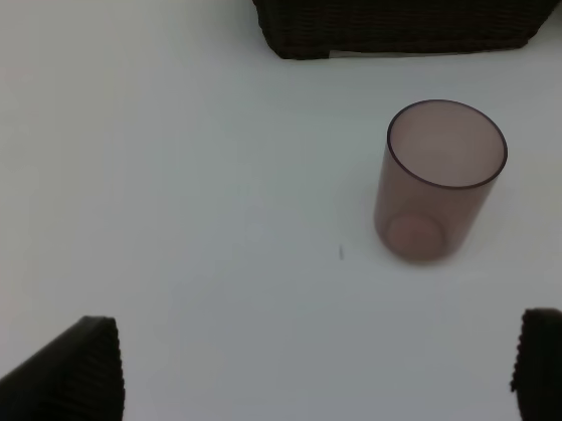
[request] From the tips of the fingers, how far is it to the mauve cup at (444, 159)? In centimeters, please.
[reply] Close to 28.9 cm.
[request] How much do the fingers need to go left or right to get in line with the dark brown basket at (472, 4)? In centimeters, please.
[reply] Should be 13.5 cm right.
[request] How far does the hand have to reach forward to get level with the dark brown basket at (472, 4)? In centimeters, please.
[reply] 40.4 cm along the approach axis.
